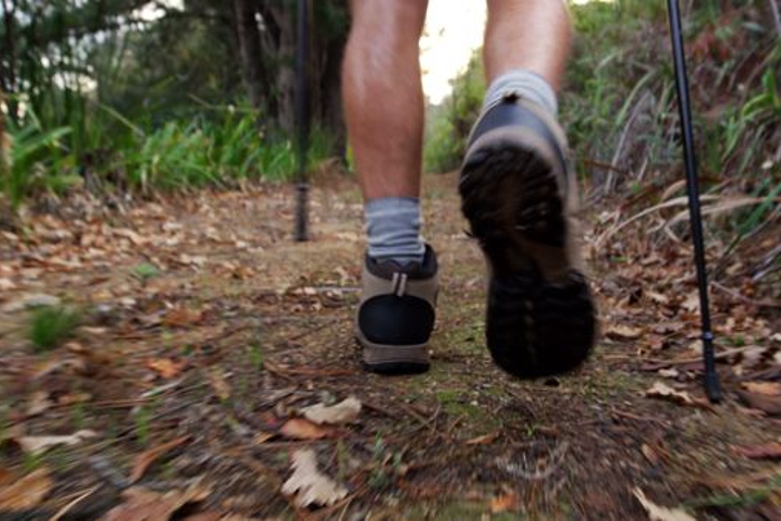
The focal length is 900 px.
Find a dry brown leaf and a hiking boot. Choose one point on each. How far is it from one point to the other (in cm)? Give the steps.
Dry brown leaf: at (53, 441), depth ≈ 97.6 cm
Hiking boot: at (527, 241), depth ≈ 93.3 cm
Difference across the image ≈ 55.7 cm
Depth difference = 97.6 - 93.3 = 4.3 cm
Distance = √(difference across the image² + depth difference²) = √(55.7² + 4.3²) = 55.9 cm
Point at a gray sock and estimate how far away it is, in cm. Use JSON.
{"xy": [524, 90], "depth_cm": 101.6}
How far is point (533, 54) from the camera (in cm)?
107.4
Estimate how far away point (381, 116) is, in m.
1.17
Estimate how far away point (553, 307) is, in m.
0.94
